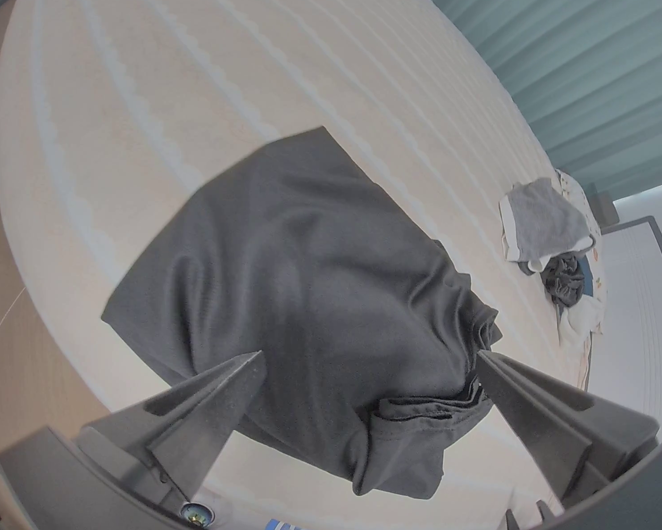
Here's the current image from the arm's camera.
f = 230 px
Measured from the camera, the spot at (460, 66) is 44.5 centimetres away.
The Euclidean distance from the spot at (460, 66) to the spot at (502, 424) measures 83.7 centimetres.
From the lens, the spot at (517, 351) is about 29.3 centimetres away.
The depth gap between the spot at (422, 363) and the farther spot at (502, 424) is 7.5 centimetres.
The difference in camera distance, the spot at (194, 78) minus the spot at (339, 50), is -8.0 centimetres.
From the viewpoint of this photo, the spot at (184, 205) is 14.0 centimetres away.
